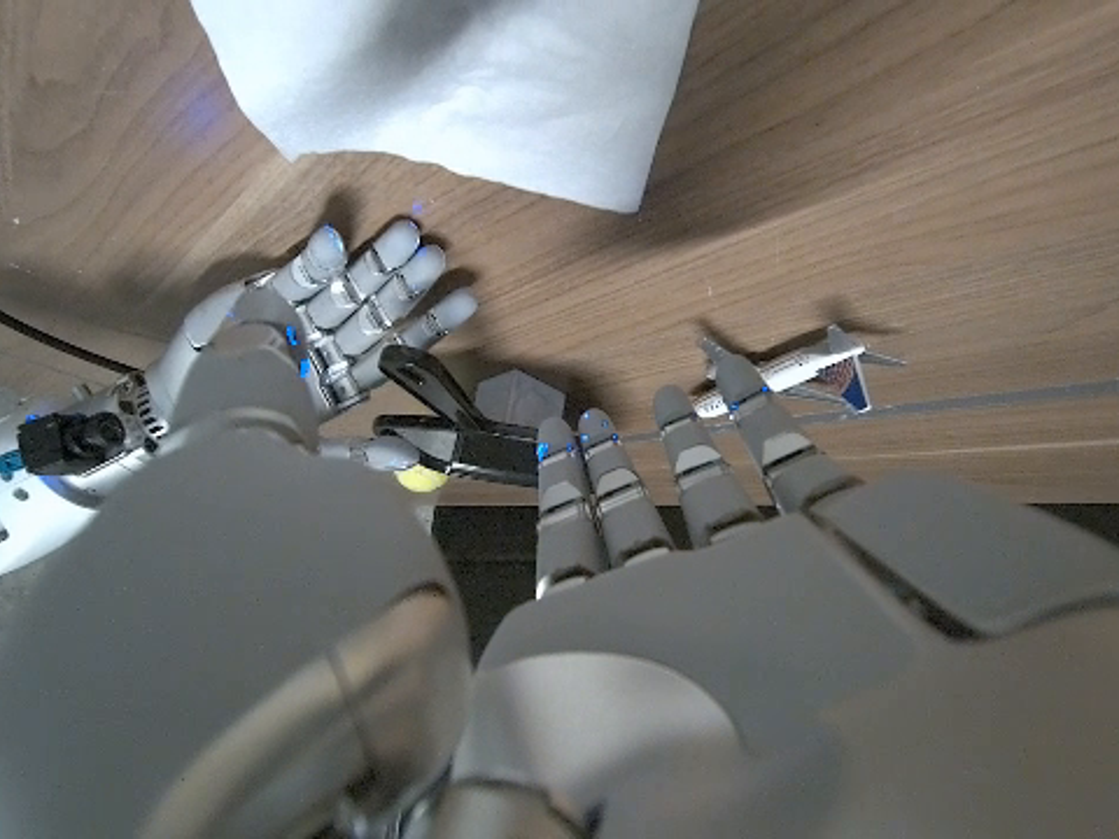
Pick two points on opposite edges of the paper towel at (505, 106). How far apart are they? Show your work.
Real span ≈ 15.3 cm
Edges: (241, 106), (667, 106)
Span in the image = 667 − 241 = 426 px
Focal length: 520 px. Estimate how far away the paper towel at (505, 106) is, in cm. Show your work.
Depth = focal length × real span ÷ span in the image = 520 × 15.3 ÷ 426 = 18.7 cm
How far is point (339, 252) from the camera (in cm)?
26.0
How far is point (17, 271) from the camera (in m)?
0.390
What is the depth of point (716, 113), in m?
0.178
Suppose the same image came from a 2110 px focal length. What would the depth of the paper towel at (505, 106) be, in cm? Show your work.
Depth = focal length × real span ÷ span in the image = 2110 × 15.3 ÷ 426 = 75.8 cm
